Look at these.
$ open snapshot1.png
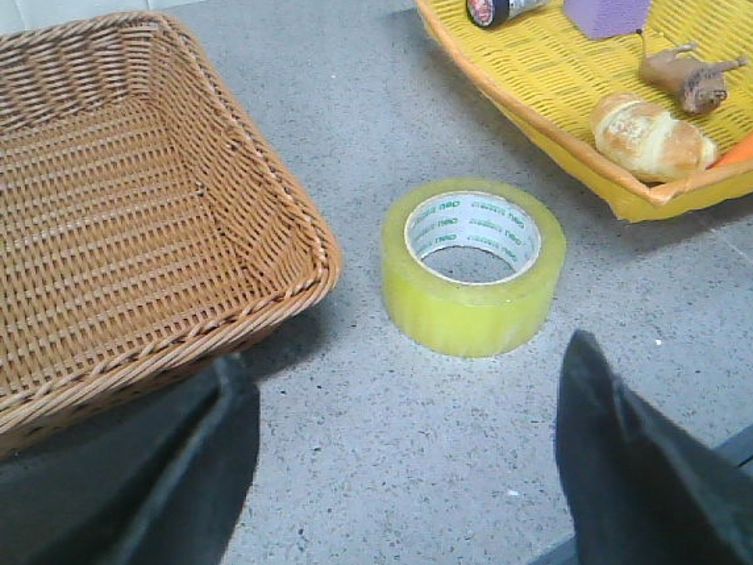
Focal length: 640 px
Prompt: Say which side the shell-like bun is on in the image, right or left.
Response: right

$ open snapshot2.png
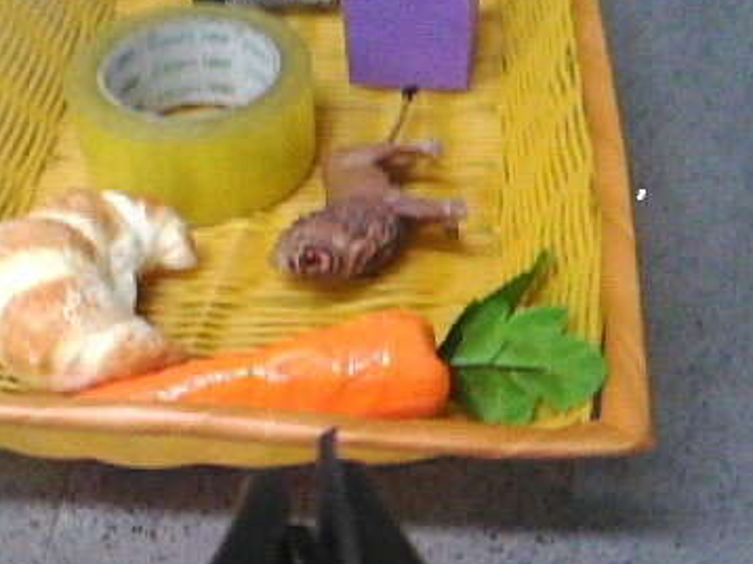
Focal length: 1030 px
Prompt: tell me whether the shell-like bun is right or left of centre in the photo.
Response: left

